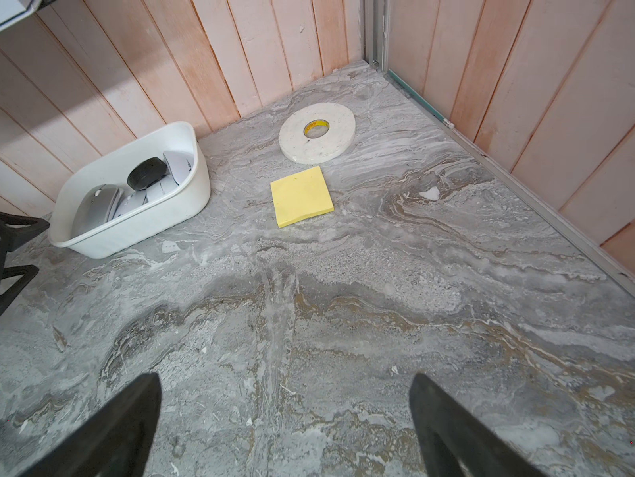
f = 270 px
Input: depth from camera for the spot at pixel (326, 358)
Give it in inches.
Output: approx. 10.7 in
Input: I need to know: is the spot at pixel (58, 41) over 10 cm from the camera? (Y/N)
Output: Y
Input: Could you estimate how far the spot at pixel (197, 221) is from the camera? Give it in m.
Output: approx. 0.397 m
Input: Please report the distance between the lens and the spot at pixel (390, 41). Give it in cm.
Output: approx. 50.9 cm
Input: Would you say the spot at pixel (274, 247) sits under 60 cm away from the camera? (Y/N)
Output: Y
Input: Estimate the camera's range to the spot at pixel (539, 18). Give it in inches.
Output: approx. 11.5 in
